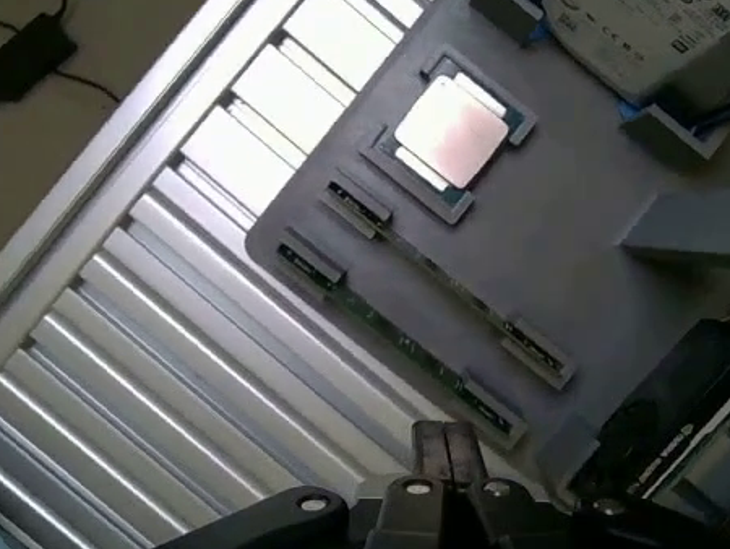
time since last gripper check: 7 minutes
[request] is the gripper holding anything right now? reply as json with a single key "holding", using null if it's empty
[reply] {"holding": null}
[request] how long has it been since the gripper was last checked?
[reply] it's been 7 minutes since the last gripper check.
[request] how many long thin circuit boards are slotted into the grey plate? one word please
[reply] two
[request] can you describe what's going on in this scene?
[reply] a dark gripper with its fingers closed is at the bottom of the view, near a grey plate that holds computer parts in raised holders. the plate sits on a metal surface made of parallel slats, with bright light reflecting off part of it. a black cable with a small box on it is in the top left corner.
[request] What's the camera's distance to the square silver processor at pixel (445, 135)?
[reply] 0.294 metres
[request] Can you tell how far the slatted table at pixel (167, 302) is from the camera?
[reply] 0.331 metres
